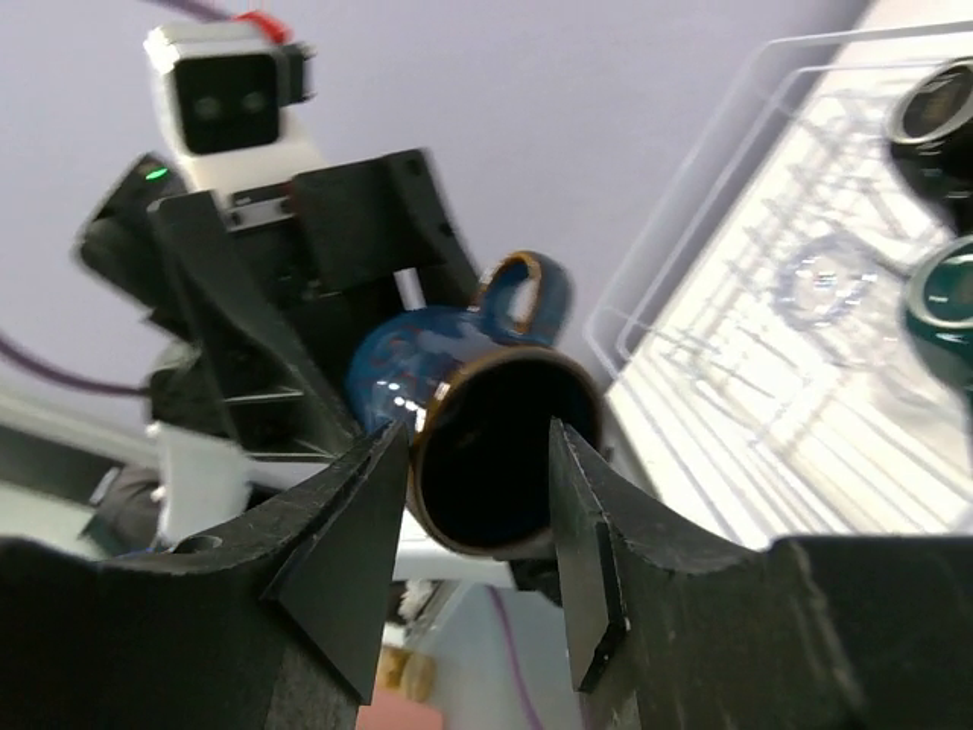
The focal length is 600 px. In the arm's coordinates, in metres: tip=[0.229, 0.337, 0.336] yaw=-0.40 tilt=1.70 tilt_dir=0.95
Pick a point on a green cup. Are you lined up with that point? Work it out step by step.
Green cup: at (946, 297)
Where the gripper would land if lowered straight down: (477, 435)
Error right in the picture ~ 0.075 m
Error up in the picture ~ 0.125 m
Picture right, in the arm's axes = (cos(yaw), sin(yaw)) = (cos(-0.40), sin(-0.40)) = (0.921, -0.389)
Picture up, in the arm's axes = (-sin(yaw), cos(yaw)) = (0.389, 0.921)
Move = error right * picture right + error up * picture up = 0.075 * (0.921, -0.389) + 0.125 * (0.389, 0.921) = (0.118, 0.086) m
Target = tip + move = (0.229, 0.337) + (0.118, 0.086) = (0.347, 0.423) m
Length of the move = sqrt(0.118**2 + 0.086**2) = 0.146 m
Lined up (within 0.02 m)? 0.146 >= 0.02, so no
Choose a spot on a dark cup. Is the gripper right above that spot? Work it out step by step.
Dark cup: at (935, 107)
Where the gripper would land if lowered straight down: (477, 435)
Error right in the picture ~ 0.141 m
Error up in the picture ~ 0.227 m
Picture right, in the arm's axes = (cos(yaw), sin(yaw)) = (cos(-0.40), sin(-0.40)) = (0.921, -0.389)
Picture up, in the arm's axes = (-sin(yaw), cos(yaw)) = (0.389, 0.921)
Move = error right * picture right + error up * picture up = 0.141 * (0.921, -0.389) + 0.227 * (0.389, 0.921) = (0.218, 0.154) m
Target = tip + move = (0.229, 0.337) + (0.218, 0.154) = (0.447, 0.491) m
Length of the move = sqrt(0.218**2 + 0.154**2) = 0.267 m
Lined up (within 0.02 m)? 0.267 >= 0.02, so no
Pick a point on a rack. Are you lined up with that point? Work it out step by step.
Rack: at (791, 350)
Where the gripper would land if lowered straight down: (477, 435)
Error right in the picture ~ -0.040 m, ignoring height (the point only appears right of the landing spot because of the viewpoint)
Error up in the picture ~ 0.315 m
Picture right, in the arm's axes = (cos(yaw), sin(yaw)) = (cos(-0.40), sin(-0.40)) = (0.921, -0.389)
Picture up, in the arm's axes = (-sin(yaw), cos(yaw)) = (0.389, 0.921)
Move = error right * picture right + error up * picture up = -0.040 * (0.921, -0.389) + 0.315 * (0.389, 0.921) = (0.086, 0.306) m
Target = tip + move = (0.229, 0.337) + (0.086, 0.306) = (0.315, 0.643) m
Length of the move = sqrt(0.086**2 + 0.306**2) = 0.318 m
Lined up (within 0.02 m)? 0.318 >= 0.02, so no
